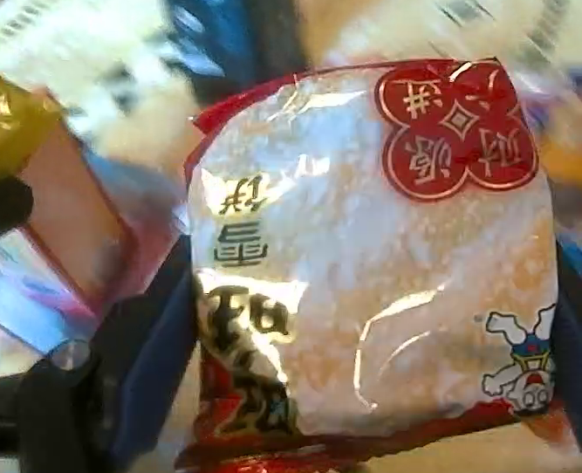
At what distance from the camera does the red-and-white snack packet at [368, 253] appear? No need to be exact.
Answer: 10 cm, roughly.
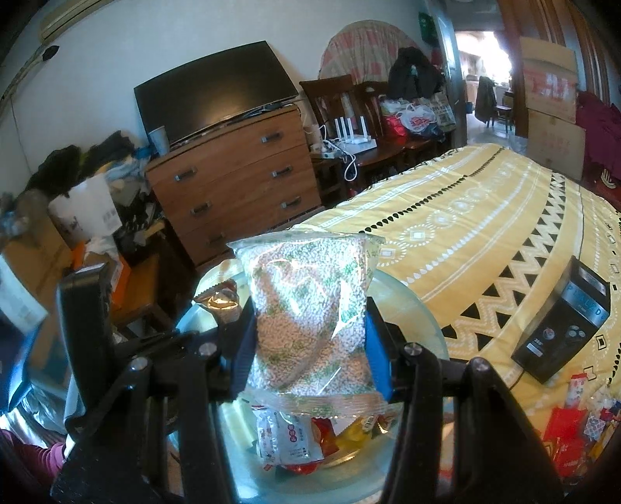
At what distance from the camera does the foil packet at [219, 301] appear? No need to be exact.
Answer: 19 cm, roughly.
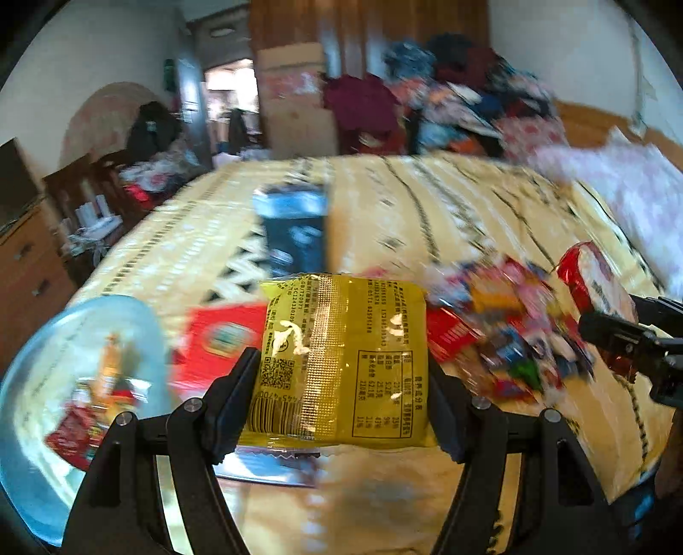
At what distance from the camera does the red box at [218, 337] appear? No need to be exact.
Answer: 17 cm, roughly.
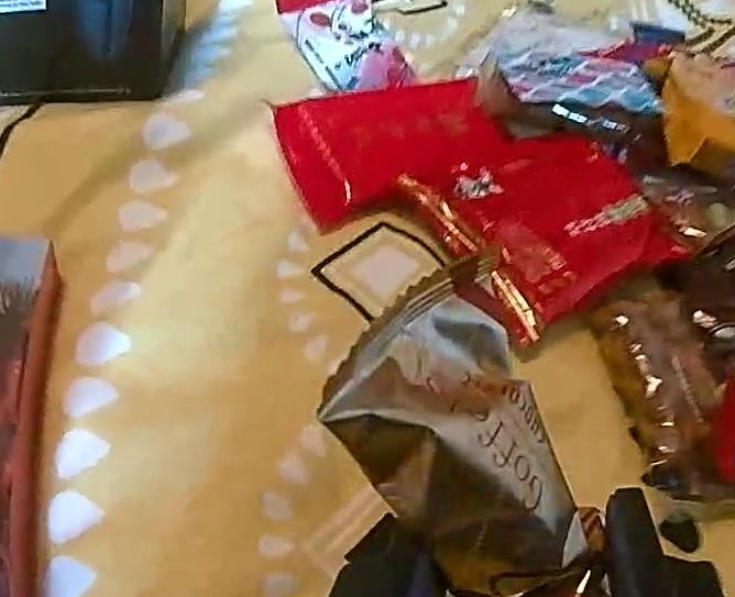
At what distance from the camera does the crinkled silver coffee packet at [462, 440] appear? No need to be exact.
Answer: 9 cm, roughly.
